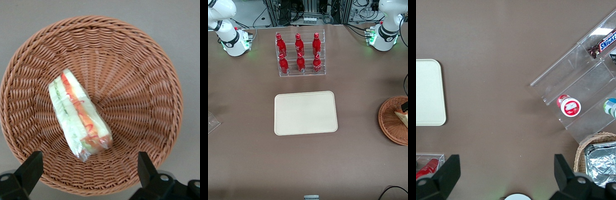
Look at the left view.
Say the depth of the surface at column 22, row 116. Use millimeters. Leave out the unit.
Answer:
286
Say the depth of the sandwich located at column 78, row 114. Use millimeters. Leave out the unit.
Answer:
206
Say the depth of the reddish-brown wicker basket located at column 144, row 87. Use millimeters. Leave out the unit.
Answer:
288
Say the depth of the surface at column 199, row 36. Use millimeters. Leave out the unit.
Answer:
284
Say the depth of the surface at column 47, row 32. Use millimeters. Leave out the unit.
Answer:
243
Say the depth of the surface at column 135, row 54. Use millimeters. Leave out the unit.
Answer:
263
